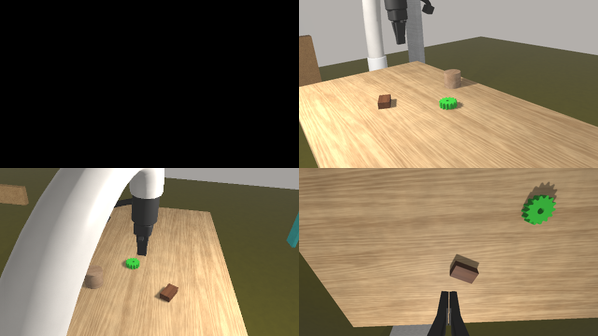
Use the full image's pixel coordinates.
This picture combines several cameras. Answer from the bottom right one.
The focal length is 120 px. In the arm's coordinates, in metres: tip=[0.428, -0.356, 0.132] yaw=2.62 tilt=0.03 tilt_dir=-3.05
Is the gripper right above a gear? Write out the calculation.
Gear: pixel (534, 207)
Spot straight below the gripper: (448, 236)
Offset right in the picture ≈ 0.147 m
Offset up in the picture ≈ 0.061 m
Picture right, in the arm's axes = (cos(yaw), sin(yaw)) = (cos(2.62), sin(2.62)) = (-0.867, 0.498)
Picture up, in the arm's axes = (-sin(yaw), cos(yaw)) = (-0.498, -0.867)
Move = offset right * picture right + offset up * picture up = 0.147 * (-0.867, 0.498) + 0.061 * (-0.498, -0.867) = (-0.158, 0.020) m
Goal = tip + move = (0.428, -0.356) + (-0.158, 0.020) = (0.270, -0.336) m
Length of the move = sqrt((-0.158)^2 + 0.020^2) = 0.159 m
Lined up (within 0.02 m)? 0.159 >= 0.02, so no
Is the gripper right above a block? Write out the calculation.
Block: pixel (464, 272)
Spot straight below the gripper: (448, 236)
Offset right in the picture ≈ 0.037 m
Offset up in the picture ≈ -0.078 m
Picture right, in the arm's axes = (cos(yaw), sin(yaw)) = (cos(2.62), sin(2.62)) = (-0.867, 0.498)
Picture up, in the arm's axes = (-sin(yaw), cos(yaw)) = (-0.498, -0.867)
Move = offset right * picture right + offset up * picture up = 0.037 * (-0.867, 0.498) + (-0.078) * (-0.498, -0.867) = (0.007, 0.086) m
Goal = tip + move = (0.428, -0.356) + (0.007, 0.086) = (0.435, -0.270) m
Length of the move = sqrt(0.007^2 + 0.086^2) = 0.086 m
Lined up (within 0.02 m)? 0.086 >= 0.02, so no
